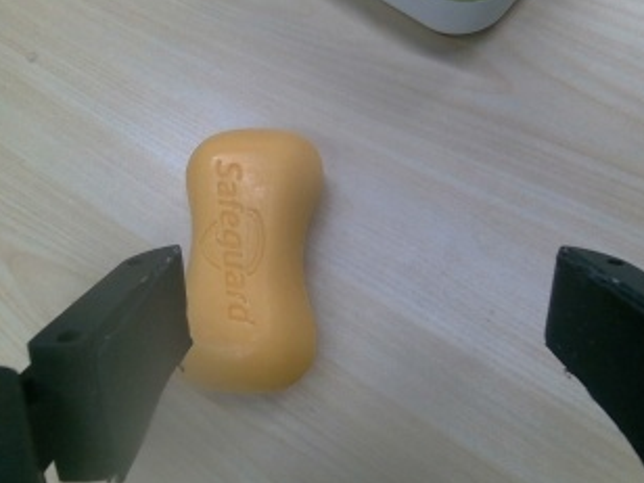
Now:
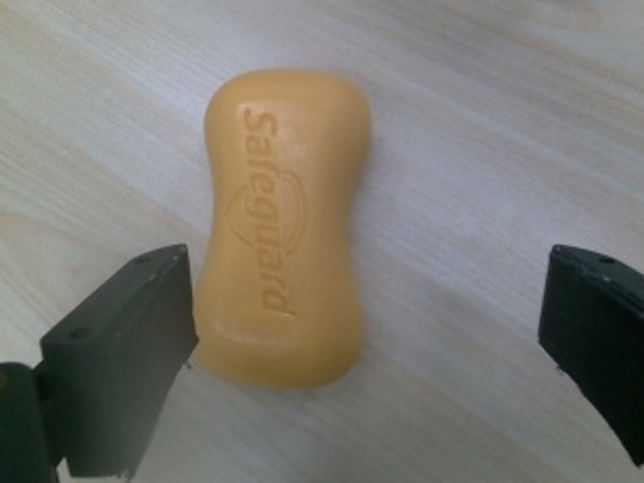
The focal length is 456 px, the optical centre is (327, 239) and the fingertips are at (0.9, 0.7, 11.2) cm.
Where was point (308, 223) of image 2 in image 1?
[266, 249]
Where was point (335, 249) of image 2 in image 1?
[290, 271]
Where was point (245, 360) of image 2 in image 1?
[213, 365]
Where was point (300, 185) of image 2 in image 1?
[260, 219]
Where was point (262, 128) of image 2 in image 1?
[230, 175]
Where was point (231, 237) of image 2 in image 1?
[203, 262]
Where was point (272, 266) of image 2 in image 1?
[237, 285]
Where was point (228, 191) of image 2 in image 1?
[202, 225]
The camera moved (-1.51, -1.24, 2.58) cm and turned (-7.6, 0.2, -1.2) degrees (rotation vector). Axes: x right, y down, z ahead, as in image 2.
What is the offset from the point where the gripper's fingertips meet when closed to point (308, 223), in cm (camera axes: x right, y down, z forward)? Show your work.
Same point in image 1: (266, 249)
Lens distortion: small
Corrected for the turn = (266, 249) rotated by (7.6, -0.2, 1.2) degrees = (264, 187)
Disparity in x = 264 - 308 = -44 px
Pixels from centre = 264 - 327 = -63 px
Depth = (focal length · move right - pixels from centre · move ahead) / disparity = (456 · (-1.51) - (-63) · 2.58) / (-44) = (-688.56 - (-162.54)) / (-44) = -526.02 / (-44) = 12.0 cm
Right of the camera = (x - centre x) · depth / focal length = (308 - 327) · 12.0 / 456 = -0.5 cm
Down from the camera = (y - centre y) · depth / focal length = (223 - 239) · 12.0 / 456 = -0.4 cm
Offset = (right, down, depth) - fingertips = (-0.5, -0.4, 12.0) - (0.9, 0.7, 11.2) = (-1.4, -1.1, 0.8) cm
Would closing now pinch that exact spot? maybe
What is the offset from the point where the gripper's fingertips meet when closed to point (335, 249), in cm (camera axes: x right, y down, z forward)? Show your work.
Same point in image 1: (290, 271)
Lens distortion: small
Corrected for the turn = (290, 271) rotated by (7.6, -0.2, 1.2) degrees = (288, 210)
Disparity in x = 288 - 335 = -47 px
Pixels from centre = 288 - 327 = -39 px
Depth = (focal length · move right - pixels from centre · move ahead) / disparity = (456 · (-1.51) - (-39) · 2.58) / (-47) = (-688.56 - (-100.62)) / (-47) = -587.94 / (-47) = 12.5 cm
Right of the camera = (x - centre x) · depth / focal length = (335 - 327) · 12.5 / 456 = 0.2 cm
Down from the camera = (y - centre y) · depth / focal length = (249 - 239) · 12.5 / 456 = 0.3 cm
Offset = (right, down, depth) - fingertips = (0.2, 0.3, 12.5) - (0.9, 0.7, 11.2) = (-0.7, -0.4, 1.3) cm
Would closing now pinch that exact spot? maybe
